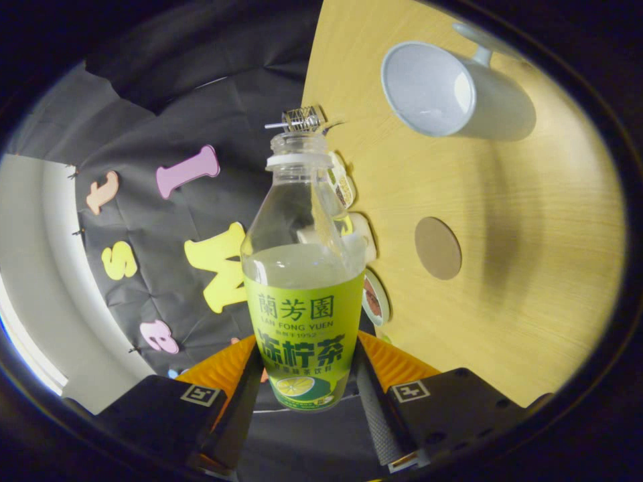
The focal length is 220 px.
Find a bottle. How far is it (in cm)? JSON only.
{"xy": [303, 263], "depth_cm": 8.4}
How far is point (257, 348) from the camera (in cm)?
11.5
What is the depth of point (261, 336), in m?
0.098
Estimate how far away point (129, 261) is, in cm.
73.5
